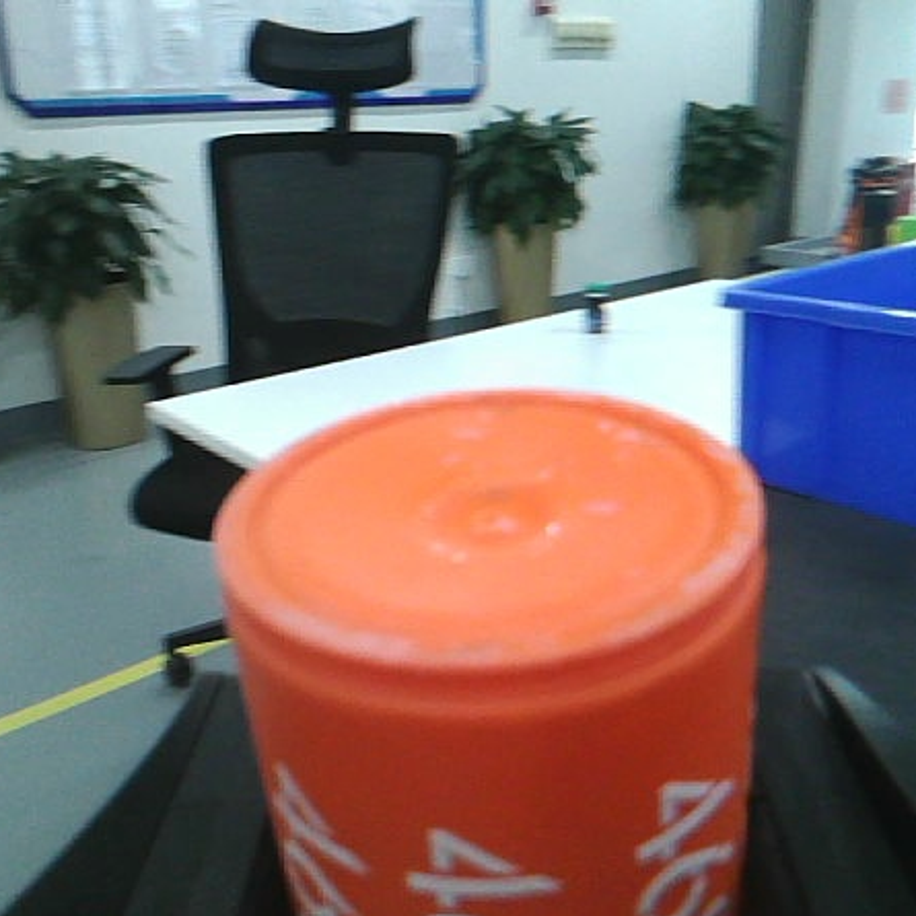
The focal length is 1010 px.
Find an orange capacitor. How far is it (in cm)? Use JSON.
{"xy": [492, 682], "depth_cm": 7.0}
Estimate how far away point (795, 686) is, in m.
0.102
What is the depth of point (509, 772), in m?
0.072
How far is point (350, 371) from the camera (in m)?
1.616
